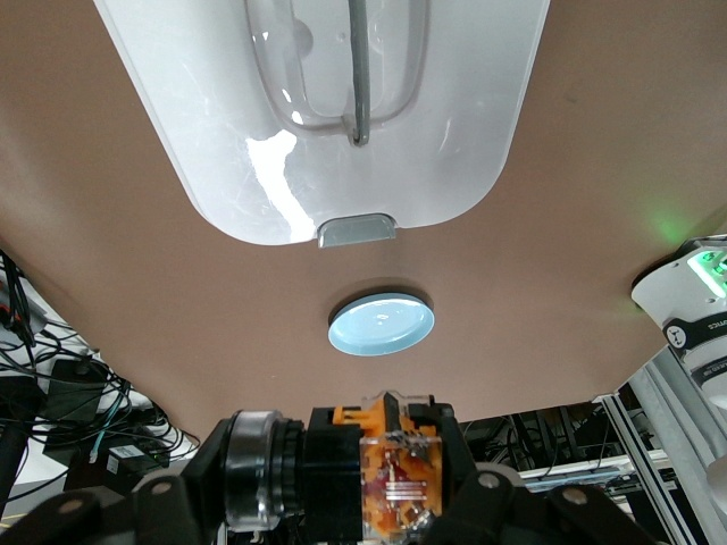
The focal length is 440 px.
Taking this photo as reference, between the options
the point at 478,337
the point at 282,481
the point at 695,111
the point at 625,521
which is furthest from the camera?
the point at 478,337

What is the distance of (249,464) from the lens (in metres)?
0.126

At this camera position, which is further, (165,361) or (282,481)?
(165,361)

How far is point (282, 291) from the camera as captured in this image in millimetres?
663

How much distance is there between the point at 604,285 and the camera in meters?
0.789

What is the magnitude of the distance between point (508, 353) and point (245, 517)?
911 mm

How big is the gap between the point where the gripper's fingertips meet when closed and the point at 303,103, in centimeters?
19.5

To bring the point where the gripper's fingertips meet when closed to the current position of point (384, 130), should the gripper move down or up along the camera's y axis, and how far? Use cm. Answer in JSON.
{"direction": "up", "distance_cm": 15.5}

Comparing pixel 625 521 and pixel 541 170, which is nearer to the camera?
pixel 625 521

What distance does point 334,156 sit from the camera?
0.983 feet

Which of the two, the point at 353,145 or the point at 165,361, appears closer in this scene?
the point at 353,145

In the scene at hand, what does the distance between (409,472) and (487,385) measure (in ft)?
3.383

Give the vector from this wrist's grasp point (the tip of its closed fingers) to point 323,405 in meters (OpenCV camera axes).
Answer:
(-0.090, 0.252, 0.876)

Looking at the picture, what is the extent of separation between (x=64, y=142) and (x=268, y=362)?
1.701ft

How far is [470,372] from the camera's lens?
1.010m

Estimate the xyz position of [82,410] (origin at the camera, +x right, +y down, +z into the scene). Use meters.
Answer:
(-0.541, 0.260, 0.831)

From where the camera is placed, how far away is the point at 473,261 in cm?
67.6

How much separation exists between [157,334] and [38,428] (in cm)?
39.0

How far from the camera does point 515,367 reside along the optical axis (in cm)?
102.3

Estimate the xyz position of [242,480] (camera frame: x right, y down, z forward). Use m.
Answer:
(-0.035, 0.059, 0.124)

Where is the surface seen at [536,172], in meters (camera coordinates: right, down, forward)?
(0.214, -0.129, 0.550)

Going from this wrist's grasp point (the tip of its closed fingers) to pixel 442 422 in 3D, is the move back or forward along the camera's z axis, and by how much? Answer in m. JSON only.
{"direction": "back", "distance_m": 0.020}

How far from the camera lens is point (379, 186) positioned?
327 mm

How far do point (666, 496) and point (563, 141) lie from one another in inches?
49.33

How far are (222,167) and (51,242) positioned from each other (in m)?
0.361

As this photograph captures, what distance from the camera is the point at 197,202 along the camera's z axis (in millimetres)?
319

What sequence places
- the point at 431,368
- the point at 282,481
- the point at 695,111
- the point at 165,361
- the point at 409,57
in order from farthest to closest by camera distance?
the point at 431,368, the point at 165,361, the point at 695,111, the point at 409,57, the point at 282,481
